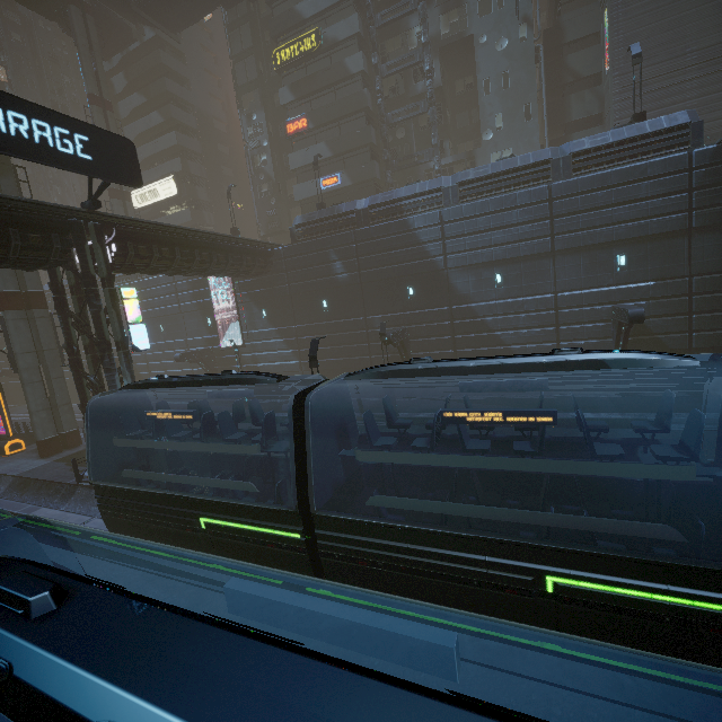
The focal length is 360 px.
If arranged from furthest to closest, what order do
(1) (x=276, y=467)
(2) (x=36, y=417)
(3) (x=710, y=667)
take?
(2) (x=36, y=417) > (1) (x=276, y=467) > (3) (x=710, y=667)

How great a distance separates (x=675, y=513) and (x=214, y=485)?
34.8ft

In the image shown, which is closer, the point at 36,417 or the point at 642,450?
the point at 642,450

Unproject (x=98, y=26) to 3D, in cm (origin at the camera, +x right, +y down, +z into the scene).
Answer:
(-2722, -3472, 3747)

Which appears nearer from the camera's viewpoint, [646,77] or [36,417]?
[36,417]

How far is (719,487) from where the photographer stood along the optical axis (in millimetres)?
7078

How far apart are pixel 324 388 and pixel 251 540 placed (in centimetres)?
433

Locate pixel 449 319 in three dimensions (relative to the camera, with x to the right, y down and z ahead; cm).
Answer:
(573, -266, 2336)

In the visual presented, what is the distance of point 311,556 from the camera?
857cm

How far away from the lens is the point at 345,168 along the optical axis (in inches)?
1355

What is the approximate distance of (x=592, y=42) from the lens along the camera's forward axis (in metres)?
29.1

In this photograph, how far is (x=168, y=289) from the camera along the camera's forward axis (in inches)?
1293

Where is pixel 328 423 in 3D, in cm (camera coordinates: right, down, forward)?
(-78, 152, 877)

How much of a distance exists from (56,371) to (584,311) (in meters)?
32.2

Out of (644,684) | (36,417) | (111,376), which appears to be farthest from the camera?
(36,417)

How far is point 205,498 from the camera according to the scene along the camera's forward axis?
9.47 meters

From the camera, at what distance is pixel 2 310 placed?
20.9 metres

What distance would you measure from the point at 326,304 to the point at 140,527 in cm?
1875

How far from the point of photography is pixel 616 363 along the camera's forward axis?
616 cm

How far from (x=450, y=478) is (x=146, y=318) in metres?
35.1

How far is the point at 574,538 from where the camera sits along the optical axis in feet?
23.8

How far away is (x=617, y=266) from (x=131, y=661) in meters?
24.0
